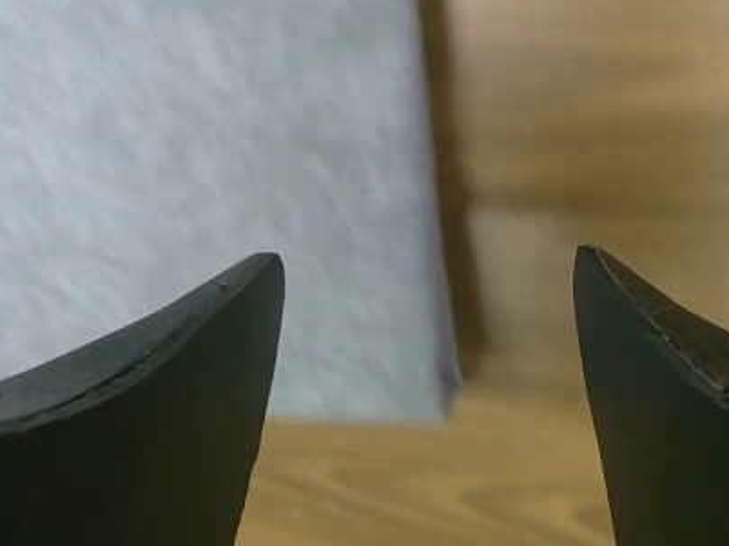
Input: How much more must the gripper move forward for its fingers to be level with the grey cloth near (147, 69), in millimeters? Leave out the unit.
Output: 79
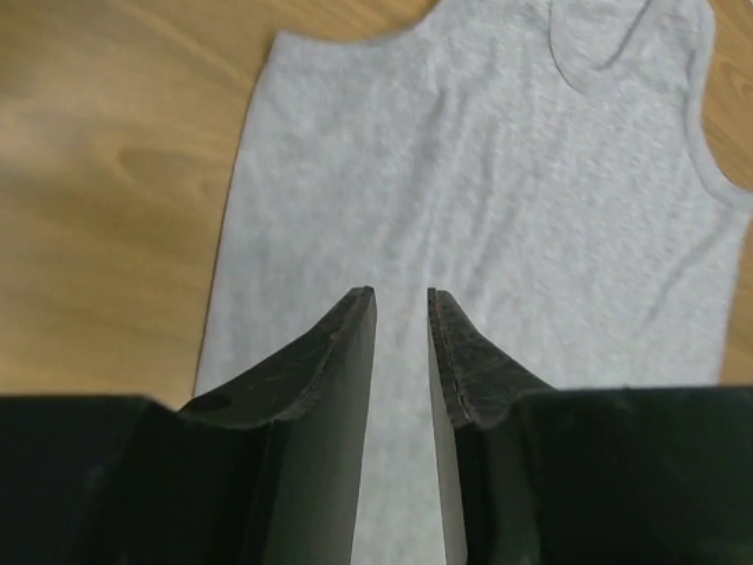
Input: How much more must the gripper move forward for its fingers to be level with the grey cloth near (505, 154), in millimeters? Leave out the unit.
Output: 155
